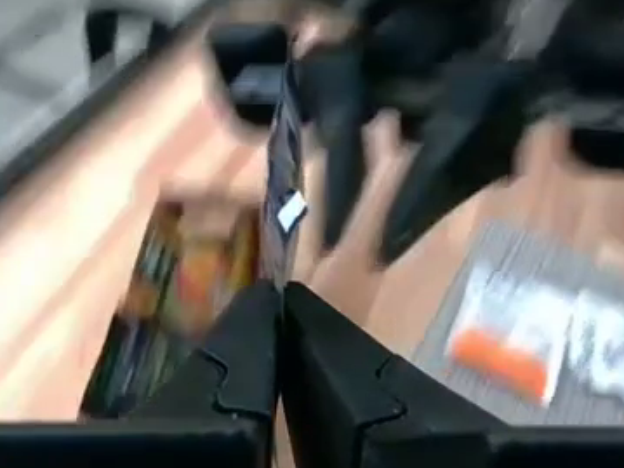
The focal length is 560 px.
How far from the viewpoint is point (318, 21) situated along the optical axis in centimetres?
66.2

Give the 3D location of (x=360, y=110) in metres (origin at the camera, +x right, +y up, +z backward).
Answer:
(0.018, 0.048, -0.222)

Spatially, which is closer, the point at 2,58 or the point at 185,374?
the point at 185,374

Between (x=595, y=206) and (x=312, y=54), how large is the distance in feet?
1.091

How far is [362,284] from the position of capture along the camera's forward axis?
15.59 inches

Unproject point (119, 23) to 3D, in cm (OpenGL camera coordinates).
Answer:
(-20.0, 21.9, -55.5)

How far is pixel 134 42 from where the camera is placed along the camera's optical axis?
1.820 feet

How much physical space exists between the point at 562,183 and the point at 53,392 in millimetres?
415

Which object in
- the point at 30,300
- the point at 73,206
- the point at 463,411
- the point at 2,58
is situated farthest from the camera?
the point at 2,58

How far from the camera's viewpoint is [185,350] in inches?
11.05

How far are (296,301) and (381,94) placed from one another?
0.526 ft

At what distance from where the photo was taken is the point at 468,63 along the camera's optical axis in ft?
0.676

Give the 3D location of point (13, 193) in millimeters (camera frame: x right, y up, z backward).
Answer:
(-232, 31, -408)

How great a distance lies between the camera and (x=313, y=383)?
0.259ft

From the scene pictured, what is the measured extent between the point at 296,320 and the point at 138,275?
0.773 feet

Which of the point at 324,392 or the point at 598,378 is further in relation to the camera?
the point at 598,378

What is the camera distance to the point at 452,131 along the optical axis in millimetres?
203

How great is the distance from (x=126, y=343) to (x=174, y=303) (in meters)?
0.039

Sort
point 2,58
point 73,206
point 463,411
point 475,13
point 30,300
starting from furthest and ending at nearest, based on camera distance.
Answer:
point 2,58, point 73,206, point 30,300, point 475,13, point 463,411

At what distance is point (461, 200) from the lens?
0.218 metres

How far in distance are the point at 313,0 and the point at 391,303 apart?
43.0cm

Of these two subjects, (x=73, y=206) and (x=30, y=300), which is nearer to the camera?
(x=30, y=300)

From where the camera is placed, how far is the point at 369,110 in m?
0.231
